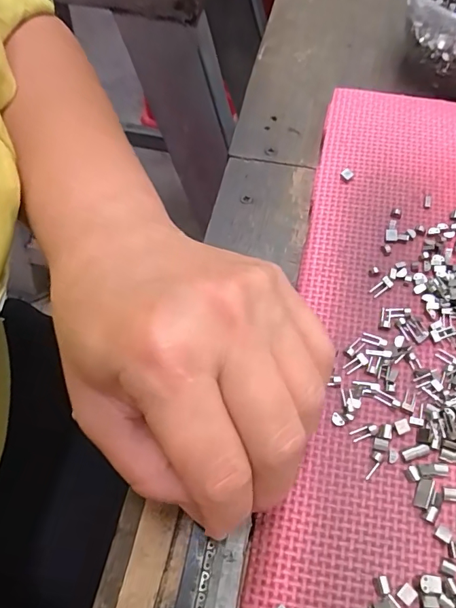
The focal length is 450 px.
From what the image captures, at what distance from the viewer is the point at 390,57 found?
0.358m

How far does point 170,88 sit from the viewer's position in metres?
0.634

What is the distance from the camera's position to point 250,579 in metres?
0.168

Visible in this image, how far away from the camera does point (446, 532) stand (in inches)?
6.63

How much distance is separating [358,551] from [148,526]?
92mm

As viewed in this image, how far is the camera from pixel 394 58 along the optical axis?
1.166 ft

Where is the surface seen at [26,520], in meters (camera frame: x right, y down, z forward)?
(-0.148, 0.162, 0.330)

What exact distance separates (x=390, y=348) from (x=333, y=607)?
11.7 cm

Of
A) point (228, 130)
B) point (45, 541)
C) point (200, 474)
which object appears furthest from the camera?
point (228, 130)

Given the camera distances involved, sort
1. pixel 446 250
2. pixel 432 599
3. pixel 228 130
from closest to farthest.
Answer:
pixel 432 599, pixel 446 250, pixel 228 130

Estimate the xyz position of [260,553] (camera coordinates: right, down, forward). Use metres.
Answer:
(0.014, 0.103, 0.172)

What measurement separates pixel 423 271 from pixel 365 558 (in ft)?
0.486

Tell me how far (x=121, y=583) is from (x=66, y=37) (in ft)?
0.972

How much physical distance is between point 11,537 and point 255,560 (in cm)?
23.4

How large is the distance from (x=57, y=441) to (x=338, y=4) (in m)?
0.434

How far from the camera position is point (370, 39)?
1.226 feet

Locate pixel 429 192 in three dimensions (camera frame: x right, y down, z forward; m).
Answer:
(0.122, -0.065, 0.265)

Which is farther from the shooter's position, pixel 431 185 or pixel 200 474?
pixel 431 185

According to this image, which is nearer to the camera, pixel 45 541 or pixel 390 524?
pixel 390 524

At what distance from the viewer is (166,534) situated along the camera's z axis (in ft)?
0.624

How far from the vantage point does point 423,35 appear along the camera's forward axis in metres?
0.317

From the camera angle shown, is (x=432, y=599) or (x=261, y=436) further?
(x=432, y=599)

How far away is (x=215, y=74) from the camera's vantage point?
24.91 inches
